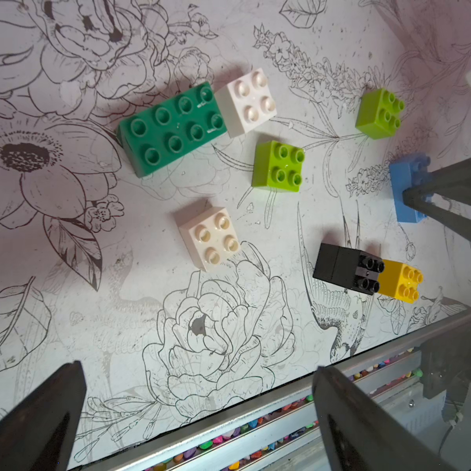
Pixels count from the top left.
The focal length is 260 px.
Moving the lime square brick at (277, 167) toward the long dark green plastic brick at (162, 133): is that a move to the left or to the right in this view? left
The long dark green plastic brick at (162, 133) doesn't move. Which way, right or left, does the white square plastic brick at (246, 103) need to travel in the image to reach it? left
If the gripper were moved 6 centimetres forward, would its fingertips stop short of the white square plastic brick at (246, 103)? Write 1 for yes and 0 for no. 1
